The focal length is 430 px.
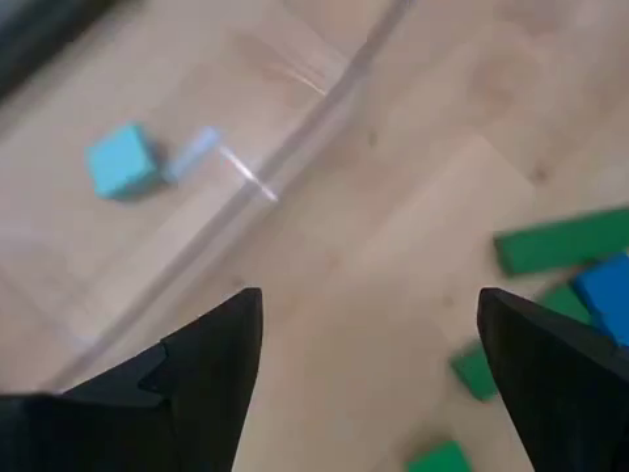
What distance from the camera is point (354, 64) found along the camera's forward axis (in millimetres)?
252

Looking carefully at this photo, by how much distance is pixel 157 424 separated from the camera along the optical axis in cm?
5.7

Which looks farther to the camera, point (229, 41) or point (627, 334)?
point (229, 41)

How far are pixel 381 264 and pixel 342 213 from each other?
36 millimetres

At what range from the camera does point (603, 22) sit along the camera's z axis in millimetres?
251

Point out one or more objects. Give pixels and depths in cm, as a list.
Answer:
- blue block (617,291): 21.3 cm
- green bar (565,240): 22.4 cm

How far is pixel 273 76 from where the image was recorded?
252mm

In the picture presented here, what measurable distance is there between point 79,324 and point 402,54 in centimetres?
24.2

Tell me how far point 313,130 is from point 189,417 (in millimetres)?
203

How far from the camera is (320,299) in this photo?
9.32 inches

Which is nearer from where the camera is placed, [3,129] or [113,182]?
[113,182]

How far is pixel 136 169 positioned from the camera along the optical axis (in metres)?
0.23

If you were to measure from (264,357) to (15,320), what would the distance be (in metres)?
0.14

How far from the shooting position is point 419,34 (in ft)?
0.83

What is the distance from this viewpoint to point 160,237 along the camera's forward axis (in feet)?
0.80

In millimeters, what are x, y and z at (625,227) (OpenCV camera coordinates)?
(169, -5, 222)

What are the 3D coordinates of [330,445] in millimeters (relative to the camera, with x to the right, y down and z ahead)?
(9, 113, 228)
